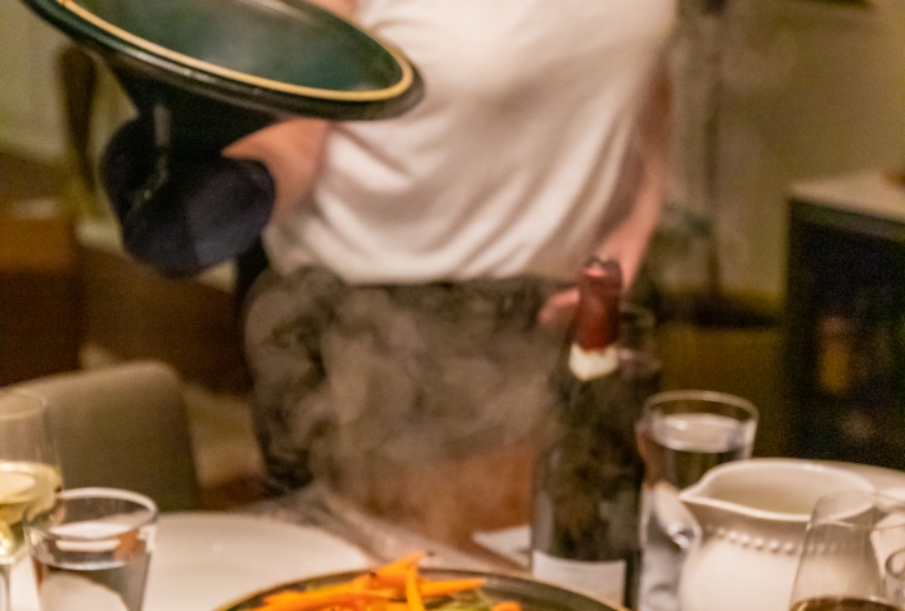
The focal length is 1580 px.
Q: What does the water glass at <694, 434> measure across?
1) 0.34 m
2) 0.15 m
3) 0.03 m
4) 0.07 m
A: 4) 0.07 m
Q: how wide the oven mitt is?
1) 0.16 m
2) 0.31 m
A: 1) 0.16 m
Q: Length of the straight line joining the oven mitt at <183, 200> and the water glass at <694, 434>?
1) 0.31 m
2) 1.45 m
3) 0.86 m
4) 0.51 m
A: 4) 0.51 m
